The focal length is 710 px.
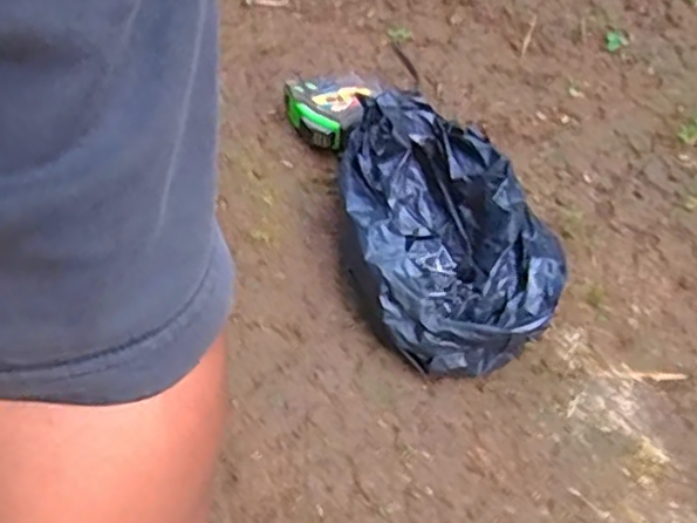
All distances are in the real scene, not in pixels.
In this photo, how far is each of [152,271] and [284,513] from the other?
290 millimetres

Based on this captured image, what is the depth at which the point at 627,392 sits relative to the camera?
0.50 m

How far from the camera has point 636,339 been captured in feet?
1.73

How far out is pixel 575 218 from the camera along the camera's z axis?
23.06 inches

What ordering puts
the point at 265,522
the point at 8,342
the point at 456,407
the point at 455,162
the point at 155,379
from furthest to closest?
the point at 455,162 > the point at 456,407 > the point at 265,522 > the point at 155,379 > the point at 8,342

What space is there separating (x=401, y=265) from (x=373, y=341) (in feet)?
0.22

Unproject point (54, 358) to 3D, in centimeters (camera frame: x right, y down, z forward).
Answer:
(-8.2, 2.7, 19.7)

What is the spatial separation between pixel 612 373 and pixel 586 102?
0.944ft

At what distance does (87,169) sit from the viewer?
0.560ft

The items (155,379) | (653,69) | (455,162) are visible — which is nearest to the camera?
(155,379)

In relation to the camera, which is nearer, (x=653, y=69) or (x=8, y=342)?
(x=8, y=342)

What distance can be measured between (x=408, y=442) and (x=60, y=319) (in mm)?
325

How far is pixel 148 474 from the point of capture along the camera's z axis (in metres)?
0.23

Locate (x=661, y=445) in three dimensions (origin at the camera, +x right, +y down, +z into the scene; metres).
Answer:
(0.209, 0.123, 0.475)

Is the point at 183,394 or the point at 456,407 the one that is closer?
the point at 183,394

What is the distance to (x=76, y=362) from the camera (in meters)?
0.20

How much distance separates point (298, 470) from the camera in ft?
1.51

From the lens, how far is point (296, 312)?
0.53 m

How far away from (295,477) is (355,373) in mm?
84

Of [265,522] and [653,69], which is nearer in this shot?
[265,522]

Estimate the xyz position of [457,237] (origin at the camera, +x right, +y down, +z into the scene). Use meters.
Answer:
(0.085, -0.019, 0.562)

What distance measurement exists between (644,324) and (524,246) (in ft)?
0.41

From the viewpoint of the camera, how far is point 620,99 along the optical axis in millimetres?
678
